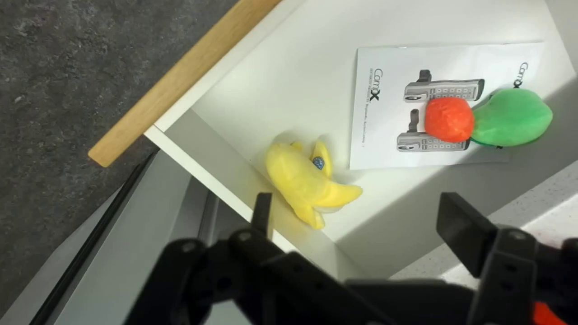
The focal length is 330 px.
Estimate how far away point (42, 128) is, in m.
1.099
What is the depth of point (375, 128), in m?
0.398
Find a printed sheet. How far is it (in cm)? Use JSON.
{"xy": [375, 149], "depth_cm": 41.1}
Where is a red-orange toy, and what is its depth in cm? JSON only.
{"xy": [449, 119], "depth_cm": 35.5}
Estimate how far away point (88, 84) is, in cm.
104.8
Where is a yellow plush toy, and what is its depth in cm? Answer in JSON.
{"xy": [300, 180], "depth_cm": 37.3}
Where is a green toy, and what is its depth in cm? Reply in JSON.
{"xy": [512, 118], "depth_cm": 35.3}
